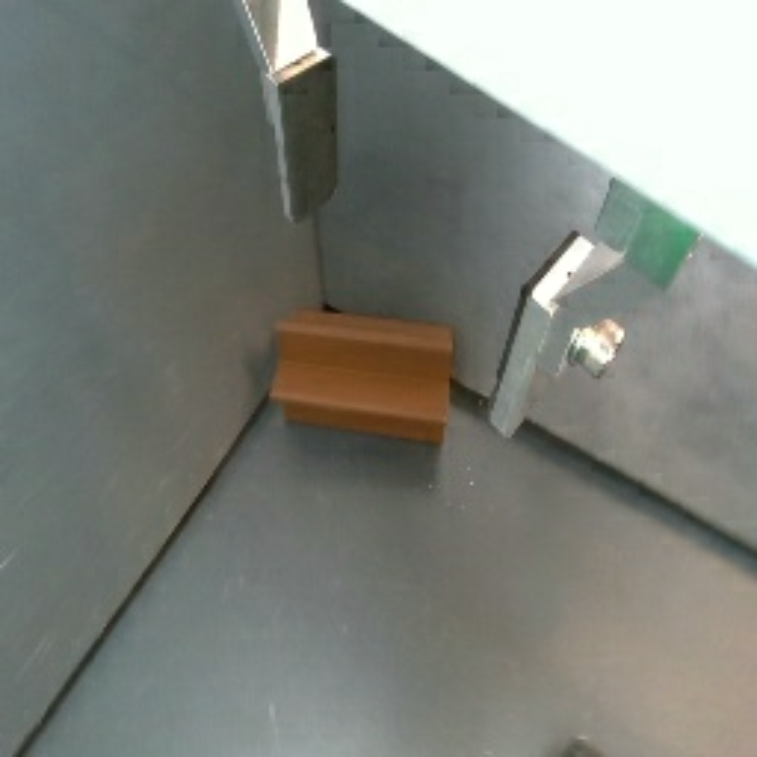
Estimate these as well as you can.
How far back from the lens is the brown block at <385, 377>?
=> I'd estimate 26.6 centimetres.
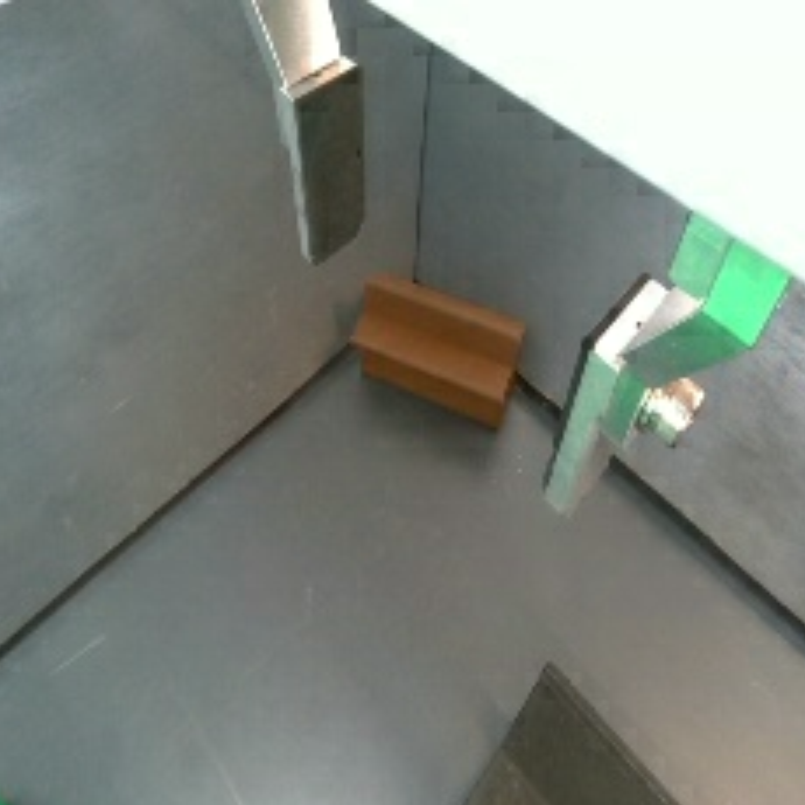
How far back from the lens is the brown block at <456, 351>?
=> I'd estimate 34.2 centimetres.
